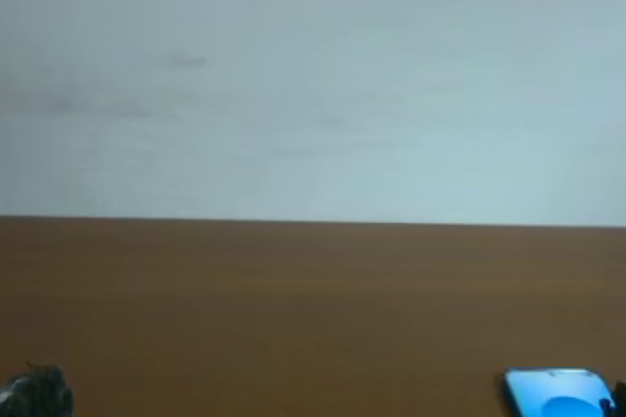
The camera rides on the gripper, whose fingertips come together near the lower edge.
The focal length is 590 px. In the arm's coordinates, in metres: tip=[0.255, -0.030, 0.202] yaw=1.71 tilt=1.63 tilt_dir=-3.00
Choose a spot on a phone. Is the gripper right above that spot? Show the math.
Phone: pixel (558, 396)
Going straight down, the gripper lands: below the image
Error right in the image ≈ 0.161 m
Error up in the image ≈ 0.248 m
Image right, in the arm's axes = (cos(yaw), sin(yaw)) = (cos(1.71), sin(1.71)) = (-0.139, 0.990)
Image up, in the arm's axes = (-sin(yaw), cos(yaw)) = (-0.990, -0.139)
Move = error right × image right + error up × image up = 0.161 × (-0.139, 0.990) + 0.248 × (-0.990, -0.139) = (-0.268, 0.125) m
Target = tip + move = (0.255, -0.030) + (-0.268, 0.125) = (-0.013, 0.095) m
Distance to move = √((-0.268)² + 0.125²) = 0.296 m
Lined up (within 0.02 m)? 0.296 ≥ 0.02, so no
